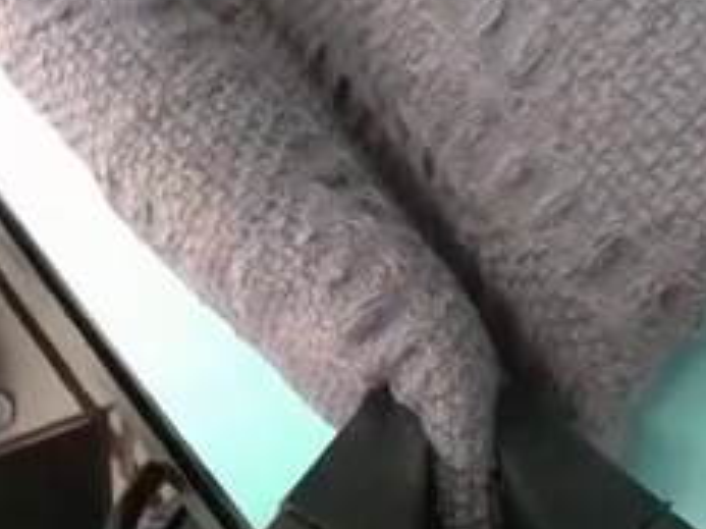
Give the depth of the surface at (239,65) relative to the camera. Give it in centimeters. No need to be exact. 12cm
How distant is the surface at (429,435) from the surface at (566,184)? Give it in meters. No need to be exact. 0.03m
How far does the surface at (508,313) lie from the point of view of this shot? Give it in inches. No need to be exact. 5in
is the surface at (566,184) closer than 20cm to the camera yep
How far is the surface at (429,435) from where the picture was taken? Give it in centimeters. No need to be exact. 10cm
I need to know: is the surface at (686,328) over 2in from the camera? yep
